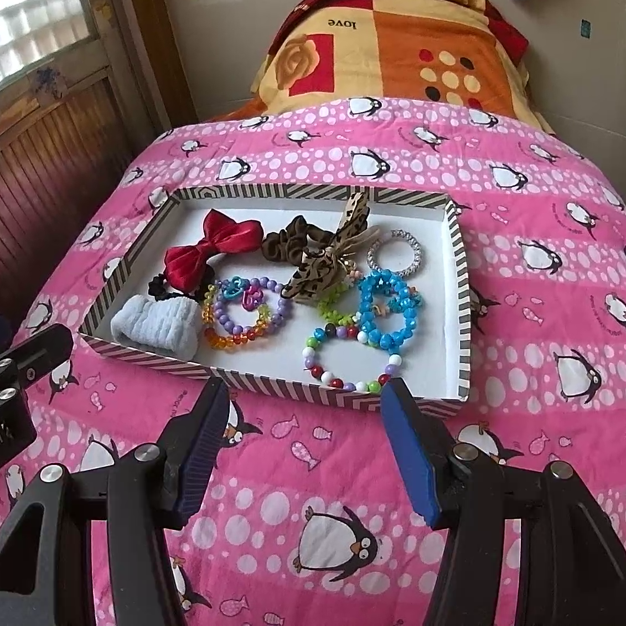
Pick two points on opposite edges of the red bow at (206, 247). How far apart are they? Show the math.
Real size ≈ 10.1 cm
Edges: (165, 274), (248, 220)
Size in the image = sqrt((248 - 165)^2 + (274 - 220)^2) = 99 px
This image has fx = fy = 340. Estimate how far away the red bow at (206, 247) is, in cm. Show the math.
Depth = focal length * real size / size in the image = 340 * 10.1 / 99 = 34.7 cm
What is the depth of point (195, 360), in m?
0.278
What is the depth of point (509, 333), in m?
0.254
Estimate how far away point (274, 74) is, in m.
0.565
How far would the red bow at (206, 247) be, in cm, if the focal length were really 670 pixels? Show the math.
Depth = focal length * real size / size in the image = 670 * 10.1 / 99 = 68.4 cm
